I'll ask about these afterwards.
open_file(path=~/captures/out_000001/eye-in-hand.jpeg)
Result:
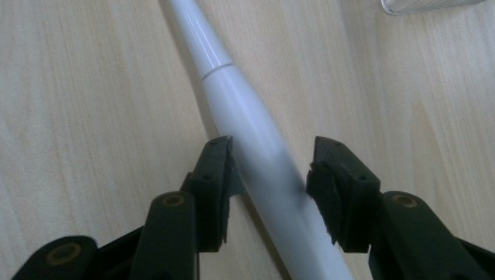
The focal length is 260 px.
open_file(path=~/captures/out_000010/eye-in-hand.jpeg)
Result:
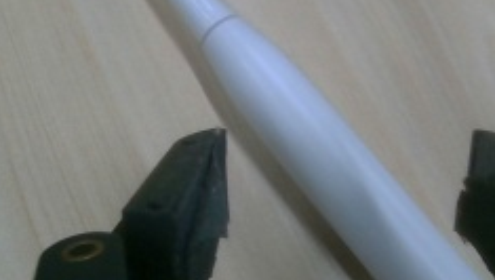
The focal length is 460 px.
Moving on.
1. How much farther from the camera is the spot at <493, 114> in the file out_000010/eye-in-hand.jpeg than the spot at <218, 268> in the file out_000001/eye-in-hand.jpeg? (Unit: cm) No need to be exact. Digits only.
5
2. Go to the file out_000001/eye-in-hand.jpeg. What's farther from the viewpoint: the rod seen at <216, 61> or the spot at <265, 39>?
spot at <265, 39>
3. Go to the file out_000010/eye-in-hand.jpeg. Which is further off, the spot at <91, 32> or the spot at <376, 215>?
spot at <91, 32>
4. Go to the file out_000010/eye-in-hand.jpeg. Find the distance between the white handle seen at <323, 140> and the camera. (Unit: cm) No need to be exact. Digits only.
14
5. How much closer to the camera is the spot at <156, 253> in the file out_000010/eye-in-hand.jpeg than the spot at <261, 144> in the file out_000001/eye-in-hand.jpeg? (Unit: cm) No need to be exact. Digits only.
2
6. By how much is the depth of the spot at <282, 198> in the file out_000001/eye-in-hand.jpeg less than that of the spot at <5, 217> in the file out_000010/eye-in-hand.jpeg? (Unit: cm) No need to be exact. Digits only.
6
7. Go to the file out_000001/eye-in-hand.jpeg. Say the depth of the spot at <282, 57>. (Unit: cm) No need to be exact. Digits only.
13
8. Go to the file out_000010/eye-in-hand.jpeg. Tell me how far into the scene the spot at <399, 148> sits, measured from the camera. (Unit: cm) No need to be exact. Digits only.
16
